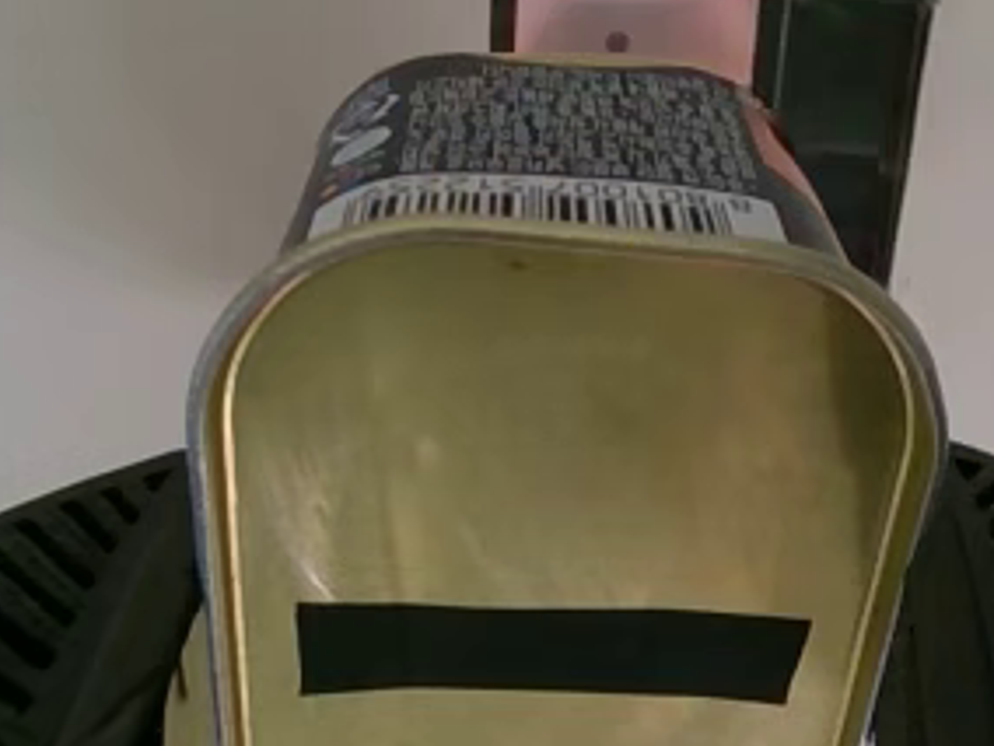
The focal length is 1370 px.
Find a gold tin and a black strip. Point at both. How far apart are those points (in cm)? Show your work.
Gold tin: pixel (565, 495), depth ≈ 10.6 cm
Black strip: pixel (355, 649), depth ≈ 10.8 cm
Difference in the image plane ≈ 2.1 cm
Depth difference = 10.8 - 10.6 = 0.2 cm
Total distance = √(difference in the image plane² + depth difference²) = √(2.1² + 0.2²) = 2.1 cm
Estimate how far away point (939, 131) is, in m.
0.23
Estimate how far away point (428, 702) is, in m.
0.11
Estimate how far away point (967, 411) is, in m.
0.25
